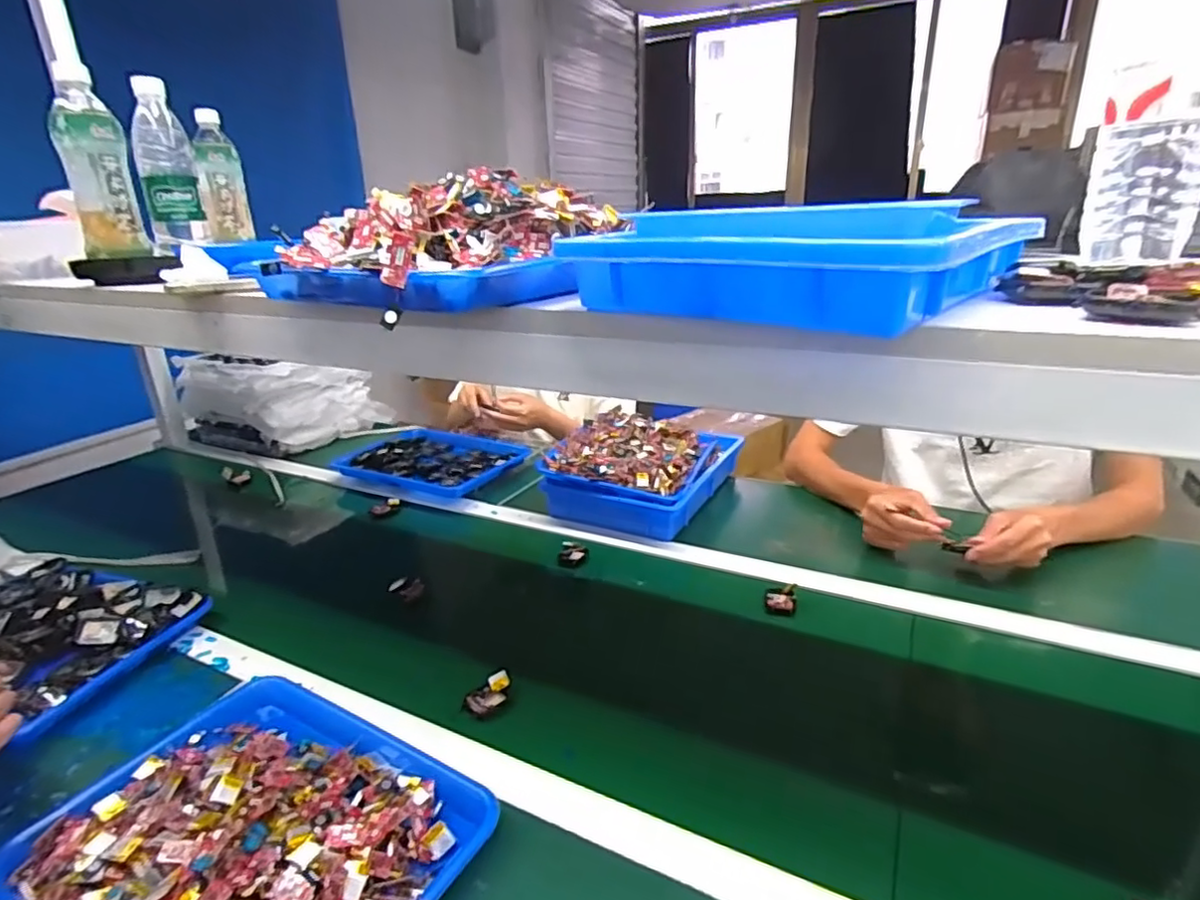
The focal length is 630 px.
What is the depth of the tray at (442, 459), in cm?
126.3
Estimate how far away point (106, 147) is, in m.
0.663
